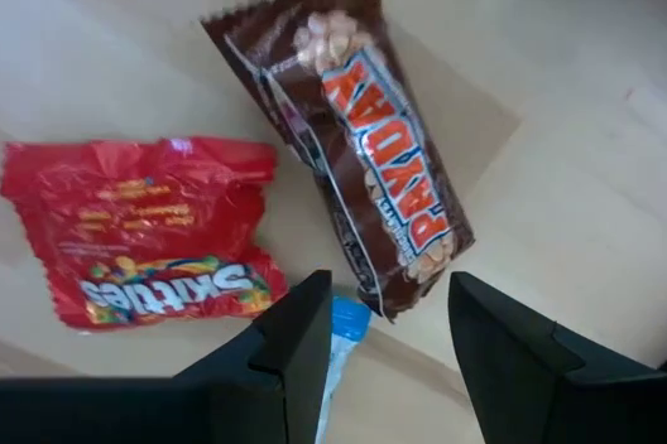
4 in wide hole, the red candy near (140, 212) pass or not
yes

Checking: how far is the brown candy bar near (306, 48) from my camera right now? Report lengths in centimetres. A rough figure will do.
approximately 10 cm

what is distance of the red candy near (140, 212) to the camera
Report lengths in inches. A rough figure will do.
approximately 5 in

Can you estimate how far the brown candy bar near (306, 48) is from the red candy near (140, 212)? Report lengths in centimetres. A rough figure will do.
approximately 7 cm

